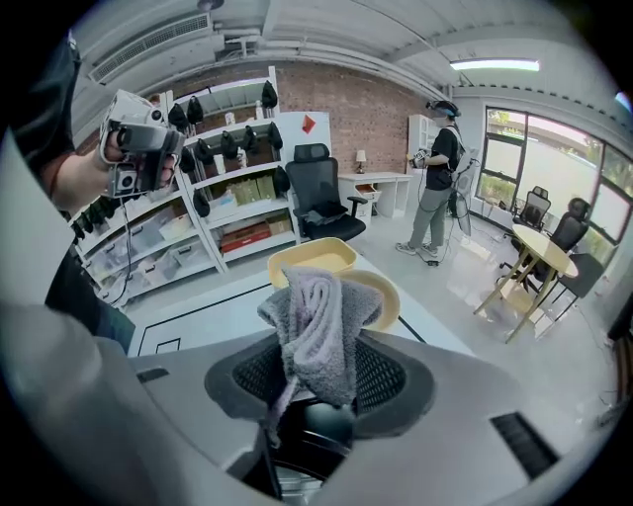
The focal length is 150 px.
quick q: the spot at 355,207 under 10ft from the cam?
Yes
In this photo, does the spot at 196,245 lie less than 9ft from the point the shot was taken from?
Yes
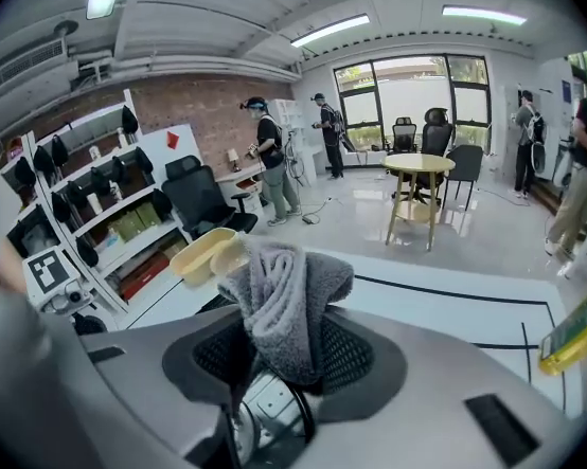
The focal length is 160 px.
quick q: the spot at 271,218 under 3.5ft from the cam?
No
In this photo, does the spot at 352,213 lie less than 3.3ft from the point the shot was taken from?
No
